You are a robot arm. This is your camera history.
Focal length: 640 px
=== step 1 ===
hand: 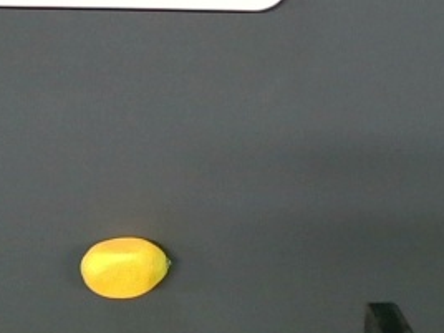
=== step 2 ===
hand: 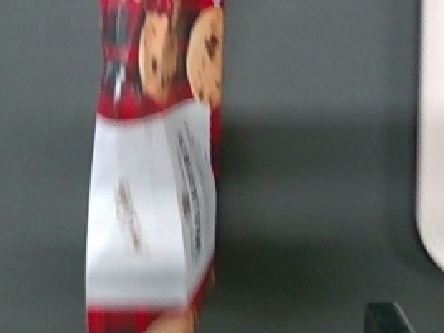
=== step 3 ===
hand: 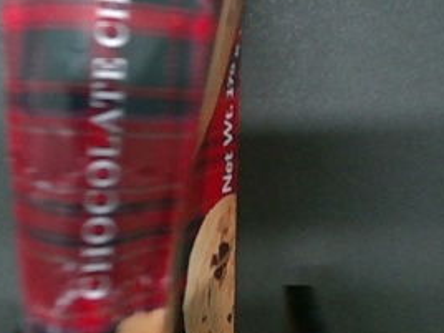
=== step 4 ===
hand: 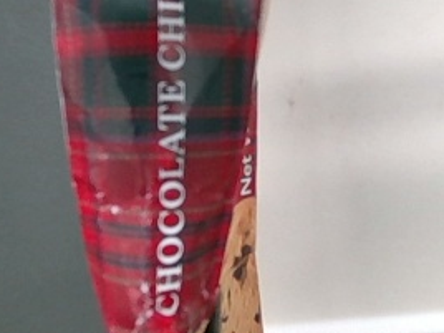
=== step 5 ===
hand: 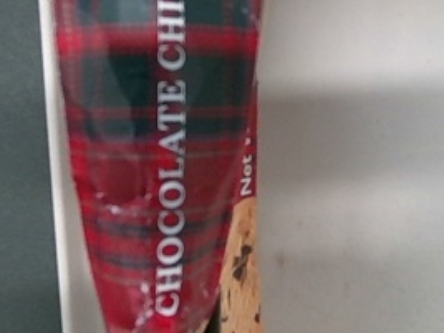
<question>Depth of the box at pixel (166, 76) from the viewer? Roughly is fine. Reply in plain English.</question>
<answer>9 centimetres from the camera.</answer>
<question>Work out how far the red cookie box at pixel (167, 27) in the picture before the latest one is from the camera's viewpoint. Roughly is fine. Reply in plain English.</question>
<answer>Around 8 centimetres.</answer>
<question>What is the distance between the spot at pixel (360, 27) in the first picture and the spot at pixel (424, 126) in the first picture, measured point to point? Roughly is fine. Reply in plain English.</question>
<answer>It comes to 11 centimetres.</answer>
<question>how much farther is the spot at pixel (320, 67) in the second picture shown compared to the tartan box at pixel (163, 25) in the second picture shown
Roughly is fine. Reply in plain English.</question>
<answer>Depth difference is 8 centimetres.</answer>
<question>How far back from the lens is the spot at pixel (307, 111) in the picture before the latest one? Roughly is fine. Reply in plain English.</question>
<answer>About 35 centimetres.</answer>
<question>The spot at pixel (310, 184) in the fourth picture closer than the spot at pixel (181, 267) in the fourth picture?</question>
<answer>No</answer>
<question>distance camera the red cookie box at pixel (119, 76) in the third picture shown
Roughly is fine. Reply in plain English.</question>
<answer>I'd say 9 centimetres.</answer>
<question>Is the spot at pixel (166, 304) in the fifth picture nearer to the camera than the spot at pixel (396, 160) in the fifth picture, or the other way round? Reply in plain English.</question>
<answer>Closer: the spot at pixel (166, 304) in the fifth picture</answer>
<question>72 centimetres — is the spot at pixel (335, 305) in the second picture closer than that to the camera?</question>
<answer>Yes</answer>
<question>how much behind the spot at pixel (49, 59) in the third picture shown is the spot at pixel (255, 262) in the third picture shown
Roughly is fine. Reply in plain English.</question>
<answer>Estimated 11 centimetres.</answer>
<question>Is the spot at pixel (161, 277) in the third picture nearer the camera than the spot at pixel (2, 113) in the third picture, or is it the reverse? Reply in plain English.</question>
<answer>The spot at pixel (161, 277) in the third picture is closer.</answer>
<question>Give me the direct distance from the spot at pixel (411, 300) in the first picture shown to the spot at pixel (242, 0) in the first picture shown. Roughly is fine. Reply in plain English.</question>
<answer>Looks like 34 centimetres.</answer>
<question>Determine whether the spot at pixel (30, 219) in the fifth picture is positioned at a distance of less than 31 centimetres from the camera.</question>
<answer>Yes</answer>
